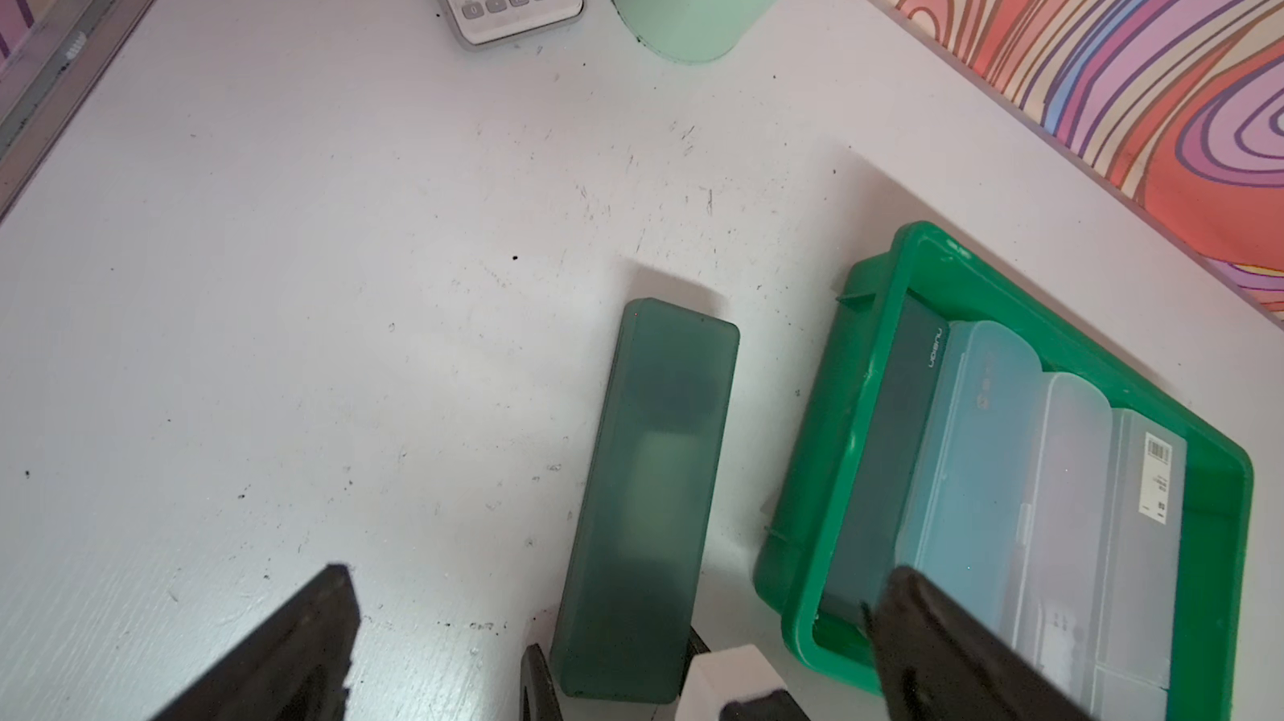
Q1. how far apart the case at column 651, row 487 and the box at column 841, row 453
A1. 10.7 centimetres

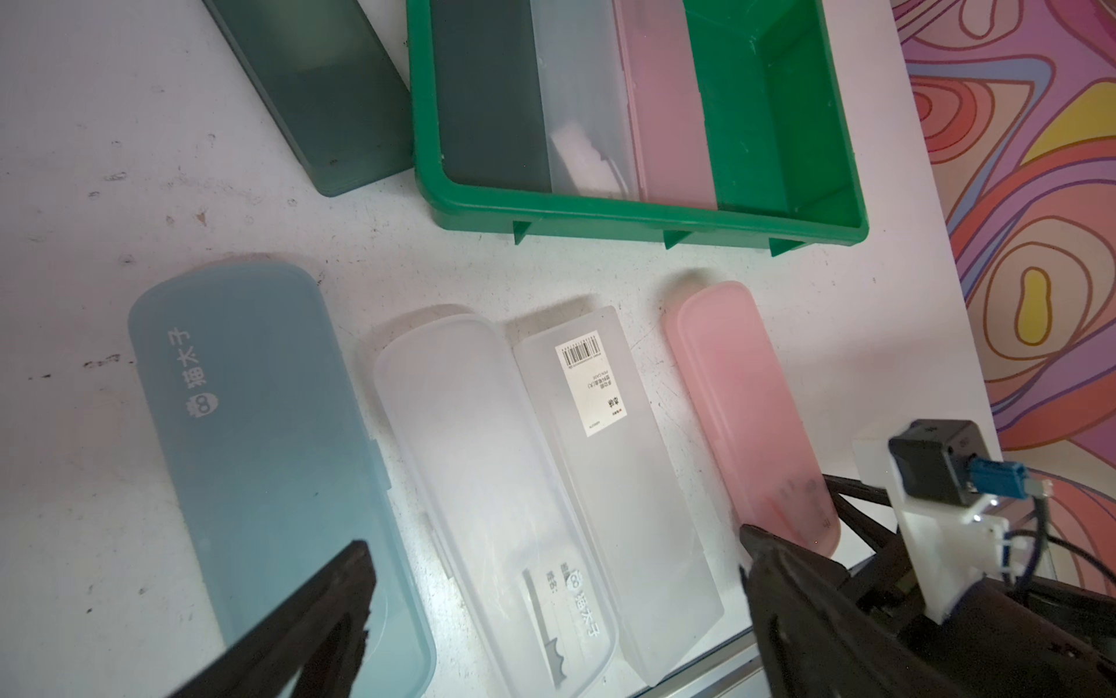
Q2. how far apart the round-ended frosted case at column 483, row 484 and the blue pencil case at column 266, row 460
A2. 10.3 centimetres

